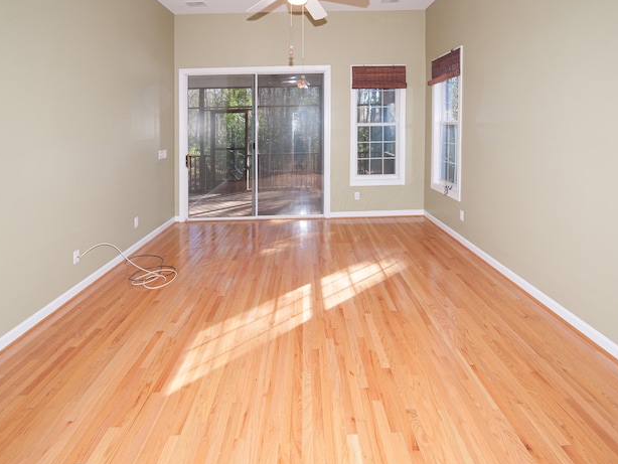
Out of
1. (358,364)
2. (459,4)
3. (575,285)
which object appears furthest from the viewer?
(459,4)

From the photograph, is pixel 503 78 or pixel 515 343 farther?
pixel 503 78

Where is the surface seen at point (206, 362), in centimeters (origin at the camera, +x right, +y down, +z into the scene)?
(-59, 75, 304)

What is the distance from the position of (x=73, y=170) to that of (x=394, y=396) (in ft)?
10.3

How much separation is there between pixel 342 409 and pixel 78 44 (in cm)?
360

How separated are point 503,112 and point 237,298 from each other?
114 inches

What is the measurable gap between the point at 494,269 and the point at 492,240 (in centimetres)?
31

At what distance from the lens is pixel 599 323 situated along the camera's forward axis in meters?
3.26

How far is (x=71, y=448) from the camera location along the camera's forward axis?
7.14ft

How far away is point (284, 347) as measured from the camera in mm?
3247

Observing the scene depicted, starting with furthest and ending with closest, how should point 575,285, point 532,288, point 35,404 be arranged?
point 532,288 → point 575,285 → point 35,404

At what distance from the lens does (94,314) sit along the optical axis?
12.6ft

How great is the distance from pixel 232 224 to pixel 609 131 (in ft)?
17.4

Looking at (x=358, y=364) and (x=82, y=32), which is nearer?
(x=358, y=364)

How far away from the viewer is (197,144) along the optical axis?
783 centimetres

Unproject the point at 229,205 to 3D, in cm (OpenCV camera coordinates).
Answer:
(-120, -40, 804)

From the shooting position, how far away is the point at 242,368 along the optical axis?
2.96 m

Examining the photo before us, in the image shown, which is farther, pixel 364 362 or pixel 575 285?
pixel 575 285

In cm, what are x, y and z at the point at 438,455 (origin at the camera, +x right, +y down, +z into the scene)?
(52, 89, 212)

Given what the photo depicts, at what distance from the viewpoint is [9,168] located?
3283 millimetres

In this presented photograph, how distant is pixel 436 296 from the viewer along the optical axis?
420 centimetres

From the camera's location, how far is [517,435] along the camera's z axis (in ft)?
7.40

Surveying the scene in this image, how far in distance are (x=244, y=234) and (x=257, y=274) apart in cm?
202
